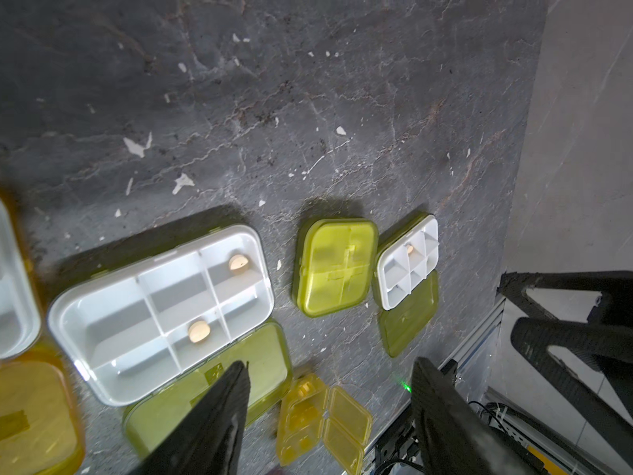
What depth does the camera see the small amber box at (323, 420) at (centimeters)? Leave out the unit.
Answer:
23.6
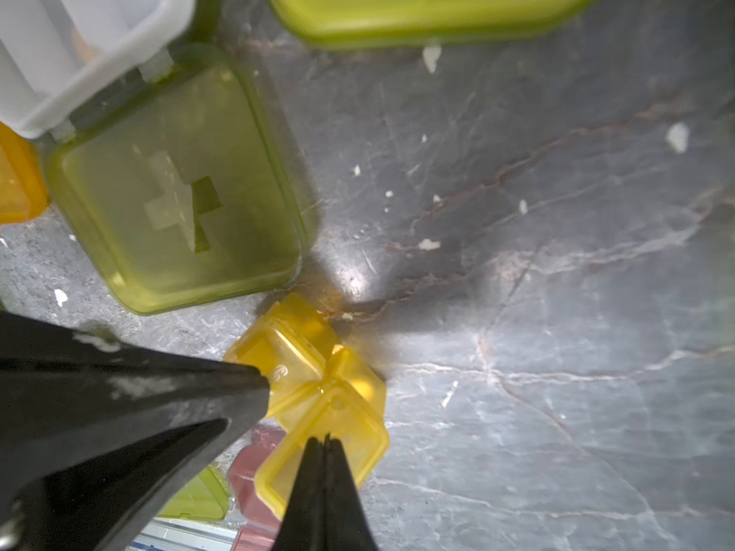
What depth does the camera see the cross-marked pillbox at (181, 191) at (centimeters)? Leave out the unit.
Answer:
11.0
